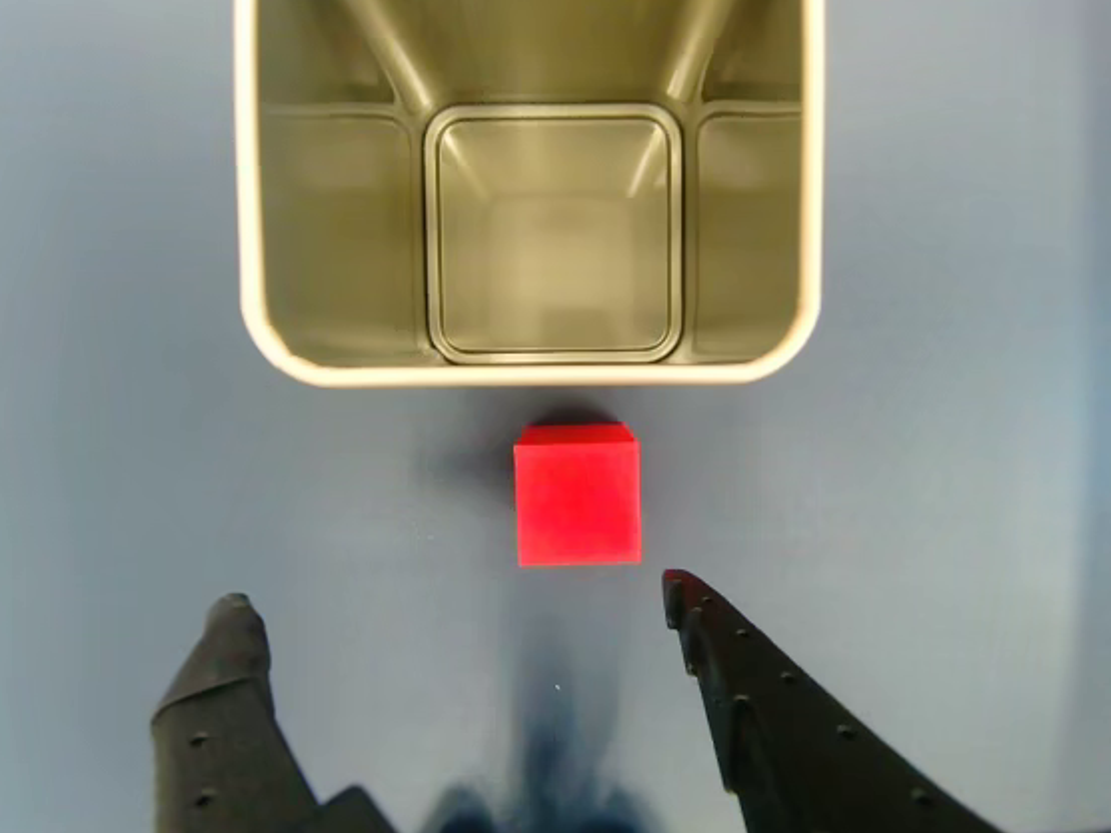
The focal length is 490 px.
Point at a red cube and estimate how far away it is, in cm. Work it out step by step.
Position in the image: (576, 492)
Endpoints: (515, 497), (637, 493)
Size in the image = √((637 − 515)² + (497 − 493)²) = 122 px
Real size ≈ 3.5 cm
Depth = focal length × real size / size in the image = 490 × 3.5 / 122 = 14.1 cm
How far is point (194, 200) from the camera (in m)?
0.164
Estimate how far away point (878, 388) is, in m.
0.175
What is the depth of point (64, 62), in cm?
15.7
